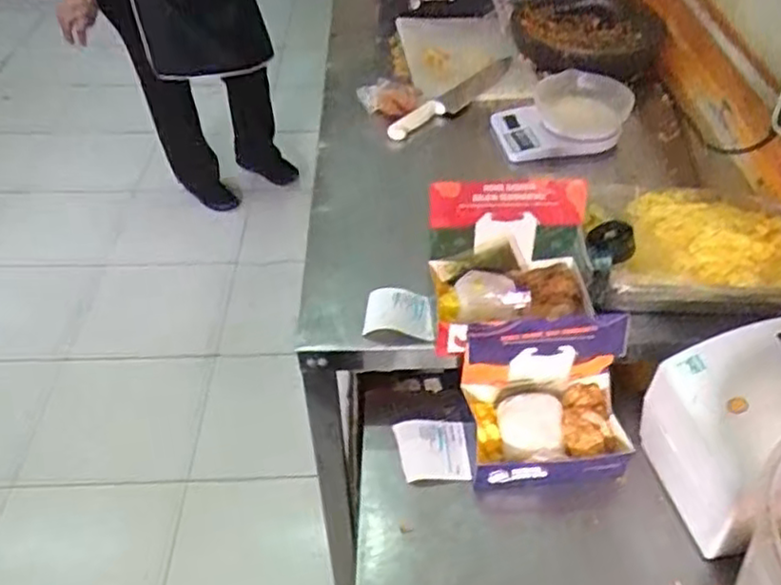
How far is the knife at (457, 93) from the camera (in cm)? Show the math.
Edge pixels: (388, 137), (511, 64)
Physical span across the line of sight ≈ 25.0 cm
Span in pixels = sqrt((511 - 388)^2 + (137 - 64)^2) = 143 px
Focal length ≈ 710 px
Distance from the camera = focal length * physical span / span in pixels = 710 * 25.0 / 143 = 124.1 cm
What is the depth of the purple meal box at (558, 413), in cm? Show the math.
Edge pixels: (544, 321), (544, 485)
Physical span across the line of sight ≈ 18.1 cm
Span in pixels = 485 - 321 = 164 px
Distance from the camera = focal length * physical span / span in pixels = 710 * 18.1 / 164 = 78.4 cm
